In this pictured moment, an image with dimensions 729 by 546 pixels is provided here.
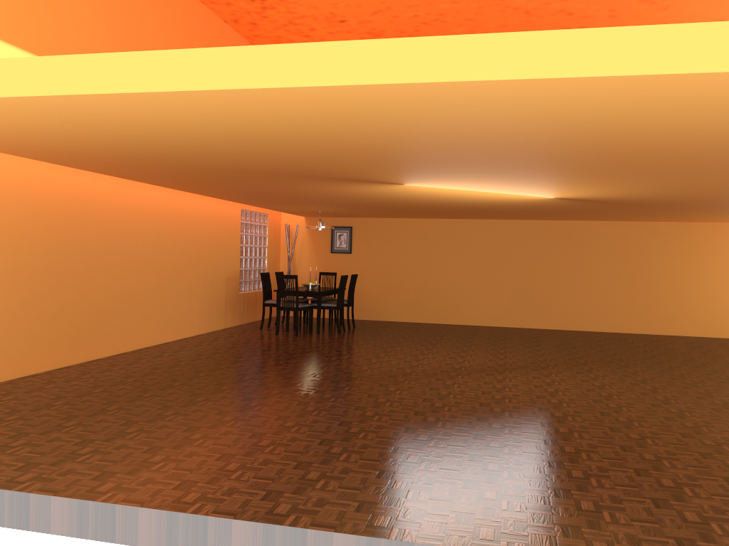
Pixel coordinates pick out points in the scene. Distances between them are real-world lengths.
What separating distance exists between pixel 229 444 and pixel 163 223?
428cm

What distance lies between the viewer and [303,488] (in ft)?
9.44

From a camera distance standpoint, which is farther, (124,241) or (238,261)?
(238,261)

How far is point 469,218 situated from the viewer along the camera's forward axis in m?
10.0

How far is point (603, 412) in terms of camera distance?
4500 millimetres

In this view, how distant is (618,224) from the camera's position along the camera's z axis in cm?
968

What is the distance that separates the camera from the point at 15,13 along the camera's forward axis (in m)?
4.98

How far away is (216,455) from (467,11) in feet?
21.7

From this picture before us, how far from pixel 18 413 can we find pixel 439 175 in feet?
11.1

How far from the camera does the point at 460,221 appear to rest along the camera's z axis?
402 inches

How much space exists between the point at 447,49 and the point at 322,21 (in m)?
6.70

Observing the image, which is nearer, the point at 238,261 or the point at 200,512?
the point at 200,512

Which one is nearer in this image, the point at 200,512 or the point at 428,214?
the point at 200,512

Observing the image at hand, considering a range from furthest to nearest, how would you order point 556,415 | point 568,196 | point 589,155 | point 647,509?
point 568,196, point 556,415, point 589,155, point 647,509

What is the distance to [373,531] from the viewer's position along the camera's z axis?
8.04 ft

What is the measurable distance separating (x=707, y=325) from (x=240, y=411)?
7.89m

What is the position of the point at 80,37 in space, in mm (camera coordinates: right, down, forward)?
(-2580, -2141, 5728)

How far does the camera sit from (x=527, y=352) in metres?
7.37

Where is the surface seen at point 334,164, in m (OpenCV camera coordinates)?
(-0.21, -0.77, 4.48)

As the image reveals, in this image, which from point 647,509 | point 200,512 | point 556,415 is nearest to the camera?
point 200,512

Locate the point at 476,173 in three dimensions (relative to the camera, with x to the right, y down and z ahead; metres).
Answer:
(0.84, -0.75, 4.72)

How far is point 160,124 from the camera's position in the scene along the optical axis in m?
3.23

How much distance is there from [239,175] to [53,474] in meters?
2.95
